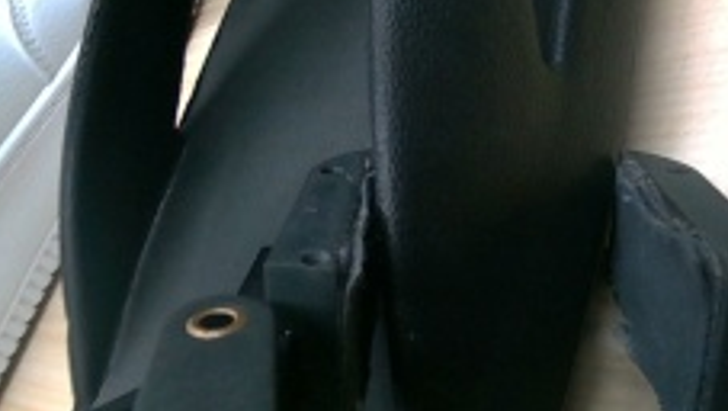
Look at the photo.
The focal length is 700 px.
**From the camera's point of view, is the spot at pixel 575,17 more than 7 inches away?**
nope

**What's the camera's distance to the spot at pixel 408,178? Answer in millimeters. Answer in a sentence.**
The spot at pixel 408,178 sits 81 millimeters from the camera.

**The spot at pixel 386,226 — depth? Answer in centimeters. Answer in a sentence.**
From the lens, the spot at pixel 386,226 is about 8.2 centimeters away.

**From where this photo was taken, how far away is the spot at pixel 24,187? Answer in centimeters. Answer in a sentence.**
Measured from the camera, the spot at pixel 24,187 is 21.3 centimeters away.

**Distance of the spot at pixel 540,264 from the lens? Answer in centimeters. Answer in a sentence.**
Relative to the camera, the spot at pixel 540,264 sits at a depth of 8.8 centimeters.

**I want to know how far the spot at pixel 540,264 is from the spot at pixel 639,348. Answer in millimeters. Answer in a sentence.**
Going straight from the spot at pixel 540,264 to the spot at pixel 639,348 covers 16 millimeters.

